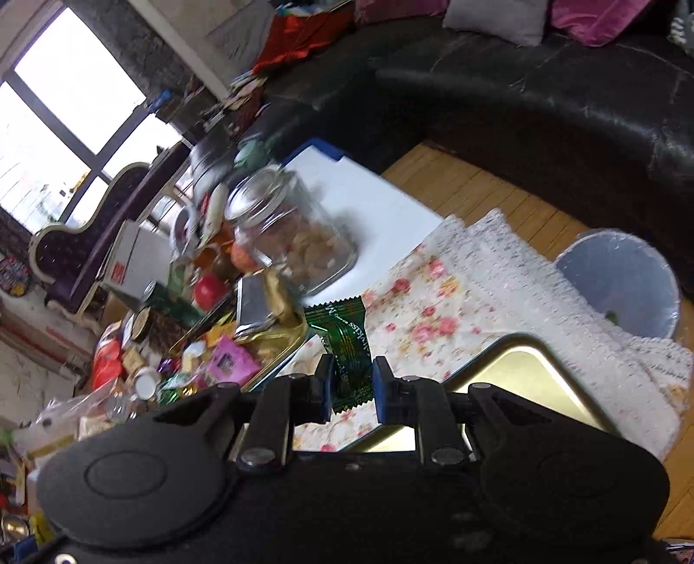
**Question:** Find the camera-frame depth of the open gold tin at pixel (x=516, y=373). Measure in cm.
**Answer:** Estimated at 29.9cm.

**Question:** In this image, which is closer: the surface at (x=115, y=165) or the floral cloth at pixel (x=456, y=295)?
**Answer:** The floral cloth at pixel (x=456, y=295), it seems.

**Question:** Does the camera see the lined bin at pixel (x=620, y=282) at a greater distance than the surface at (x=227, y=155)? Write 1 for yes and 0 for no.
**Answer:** 0

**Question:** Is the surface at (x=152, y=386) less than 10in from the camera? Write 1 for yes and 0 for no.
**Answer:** 0

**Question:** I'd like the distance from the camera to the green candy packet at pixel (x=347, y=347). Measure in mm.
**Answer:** Somewhere near 134mm.

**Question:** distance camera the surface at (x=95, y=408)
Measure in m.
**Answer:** Close to 0.488m.

